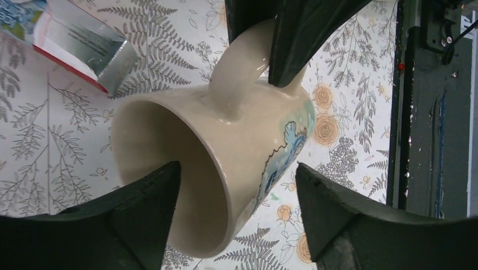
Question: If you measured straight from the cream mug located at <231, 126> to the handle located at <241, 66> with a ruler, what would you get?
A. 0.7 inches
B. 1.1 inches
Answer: B

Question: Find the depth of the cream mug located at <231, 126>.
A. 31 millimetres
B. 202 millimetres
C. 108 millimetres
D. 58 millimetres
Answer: C

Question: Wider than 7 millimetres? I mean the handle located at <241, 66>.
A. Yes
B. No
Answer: A

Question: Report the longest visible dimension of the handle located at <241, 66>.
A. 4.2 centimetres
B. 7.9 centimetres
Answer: A

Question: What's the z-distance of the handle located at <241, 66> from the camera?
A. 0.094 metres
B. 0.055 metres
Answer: A

